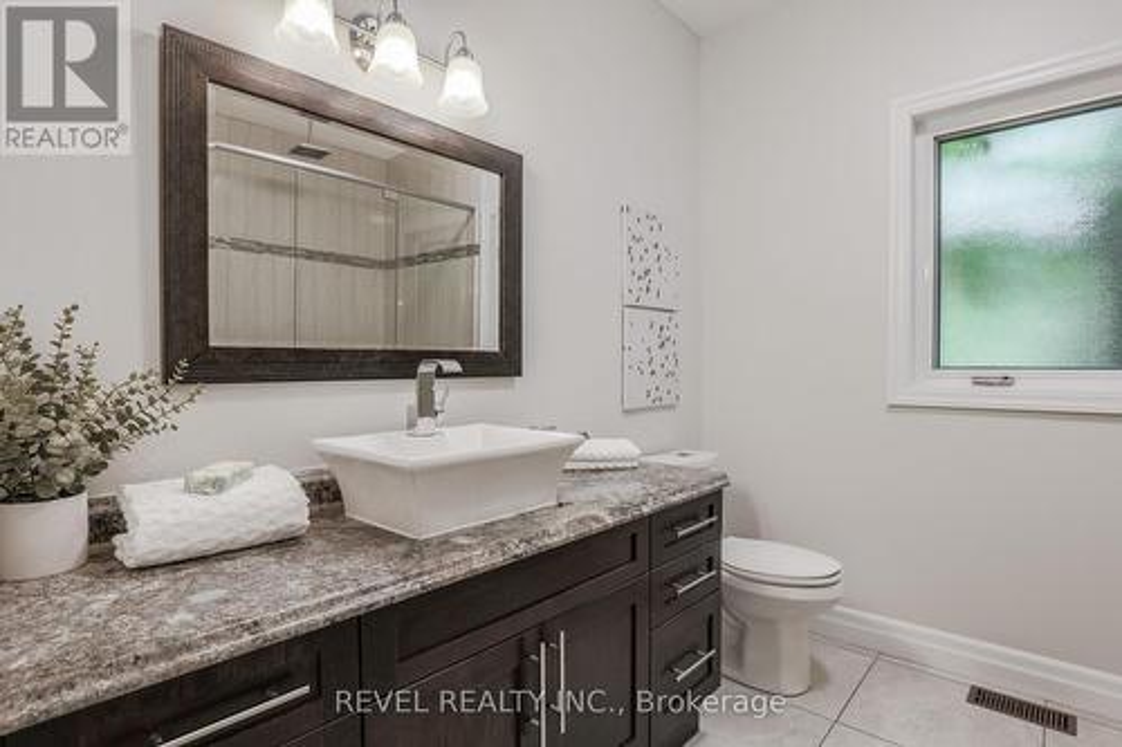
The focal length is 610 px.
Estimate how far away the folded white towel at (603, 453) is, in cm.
191.2
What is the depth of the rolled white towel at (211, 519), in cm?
105.9
